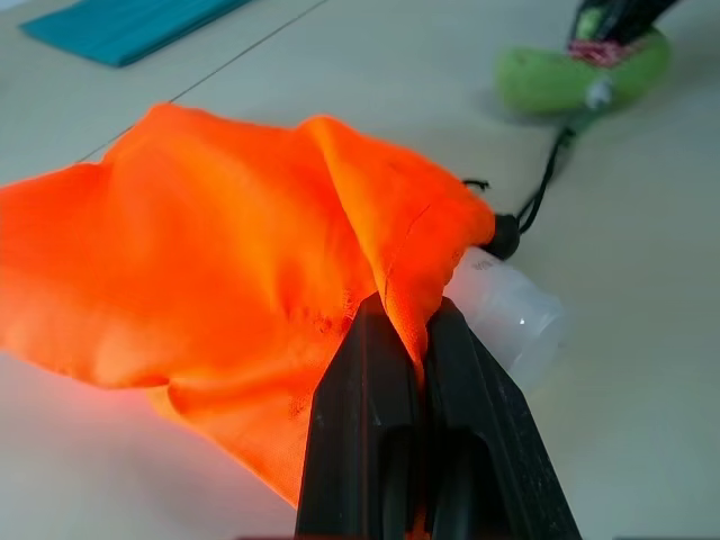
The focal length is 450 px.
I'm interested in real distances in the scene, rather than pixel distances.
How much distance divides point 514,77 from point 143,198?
163 mm

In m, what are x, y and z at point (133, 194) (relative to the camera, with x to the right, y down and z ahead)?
(-0.077, -0.027, 0.151)

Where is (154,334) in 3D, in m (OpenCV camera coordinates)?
(-0.058, 0.017, 0.126)

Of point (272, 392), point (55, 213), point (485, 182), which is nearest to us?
point (272, 392)

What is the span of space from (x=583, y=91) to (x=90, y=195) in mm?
205

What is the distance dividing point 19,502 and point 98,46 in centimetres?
35.9

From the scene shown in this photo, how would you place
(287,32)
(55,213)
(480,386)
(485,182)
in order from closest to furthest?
(480,386), (55,213), (485,182), (287,32)

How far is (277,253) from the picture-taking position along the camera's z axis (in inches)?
4.60

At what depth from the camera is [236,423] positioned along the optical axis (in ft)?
0.37

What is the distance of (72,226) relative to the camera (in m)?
0.14

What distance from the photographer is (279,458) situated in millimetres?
108

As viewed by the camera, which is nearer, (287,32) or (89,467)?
(89,467)

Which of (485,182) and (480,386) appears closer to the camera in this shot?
(480,386)

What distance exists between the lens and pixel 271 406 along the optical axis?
0.363ft

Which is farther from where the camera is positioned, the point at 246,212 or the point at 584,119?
the point at 584,119

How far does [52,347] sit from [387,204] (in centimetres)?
11.1

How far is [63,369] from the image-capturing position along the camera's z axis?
132 mm

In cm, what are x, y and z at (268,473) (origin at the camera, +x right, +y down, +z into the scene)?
(-2.2, 4.9, 10.9)

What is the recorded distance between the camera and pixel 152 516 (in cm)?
11.6

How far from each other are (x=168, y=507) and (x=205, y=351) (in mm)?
42

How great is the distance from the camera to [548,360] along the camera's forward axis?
0.13m

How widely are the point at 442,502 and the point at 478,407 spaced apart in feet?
0.05

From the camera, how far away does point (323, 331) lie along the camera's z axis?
10.6 centimetres
